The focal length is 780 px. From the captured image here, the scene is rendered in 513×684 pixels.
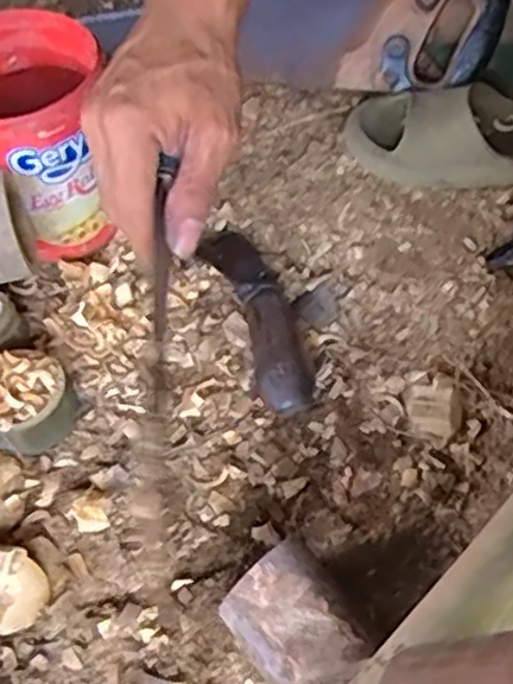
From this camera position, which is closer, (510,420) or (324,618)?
(324,618)

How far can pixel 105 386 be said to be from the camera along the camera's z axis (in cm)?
63.5

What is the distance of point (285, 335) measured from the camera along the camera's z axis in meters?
0.591

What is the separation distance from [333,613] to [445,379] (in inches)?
8.78

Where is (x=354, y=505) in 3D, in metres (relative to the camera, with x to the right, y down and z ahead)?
(0.074, 0.123, 0.570)

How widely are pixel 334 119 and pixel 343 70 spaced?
4.7 cm

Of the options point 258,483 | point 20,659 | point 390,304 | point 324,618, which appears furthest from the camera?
point 390,304

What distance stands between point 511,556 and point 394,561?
0.133 metres

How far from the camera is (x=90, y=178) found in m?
0.663

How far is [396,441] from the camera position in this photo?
589mm

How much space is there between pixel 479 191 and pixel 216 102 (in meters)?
0.400

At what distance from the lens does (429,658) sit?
317 millimetres

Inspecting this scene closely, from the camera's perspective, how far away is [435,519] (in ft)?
1.813

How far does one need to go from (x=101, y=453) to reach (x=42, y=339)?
12.2cm

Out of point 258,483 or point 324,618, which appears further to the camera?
point 258,483

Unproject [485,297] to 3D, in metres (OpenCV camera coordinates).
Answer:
(0.194, -0.035, 0.659)

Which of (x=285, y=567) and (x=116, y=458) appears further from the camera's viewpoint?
(x=116, y=458)

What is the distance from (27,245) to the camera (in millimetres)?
616

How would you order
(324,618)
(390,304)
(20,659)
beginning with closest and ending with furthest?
(324,618) → (20,659) → (390,304)

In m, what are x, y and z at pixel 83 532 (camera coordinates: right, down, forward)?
(-0.125, 0.141, 0.564)

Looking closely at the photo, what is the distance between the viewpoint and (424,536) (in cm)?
54.8

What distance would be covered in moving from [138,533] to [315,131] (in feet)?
1.416

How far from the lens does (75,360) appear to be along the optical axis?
2.125 ft
